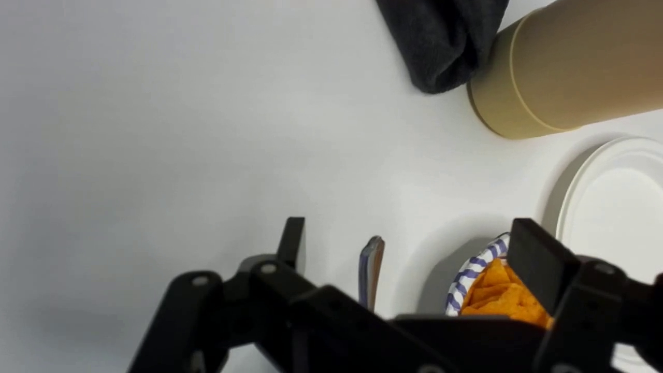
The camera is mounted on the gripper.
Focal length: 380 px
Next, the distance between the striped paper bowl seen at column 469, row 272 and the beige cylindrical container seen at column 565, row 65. 144 mm
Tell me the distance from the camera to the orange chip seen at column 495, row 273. 295 mm
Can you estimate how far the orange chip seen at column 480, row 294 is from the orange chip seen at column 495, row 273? 22 mm
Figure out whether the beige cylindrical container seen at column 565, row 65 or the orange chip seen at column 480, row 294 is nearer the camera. the beige cylindrical container
